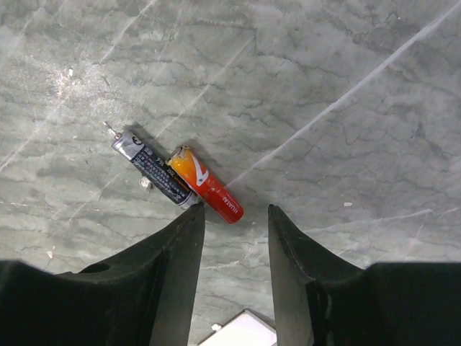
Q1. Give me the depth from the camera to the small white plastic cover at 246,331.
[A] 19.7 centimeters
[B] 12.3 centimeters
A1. [A] 19.7 centimeters

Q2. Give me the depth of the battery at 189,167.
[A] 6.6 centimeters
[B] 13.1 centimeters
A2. [B] 13.1 centimeters

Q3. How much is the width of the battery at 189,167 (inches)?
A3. 0.4 inches

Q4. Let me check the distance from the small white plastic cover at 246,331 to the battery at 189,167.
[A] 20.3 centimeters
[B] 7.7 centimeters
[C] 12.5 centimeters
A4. [C] 12.5 centimeters

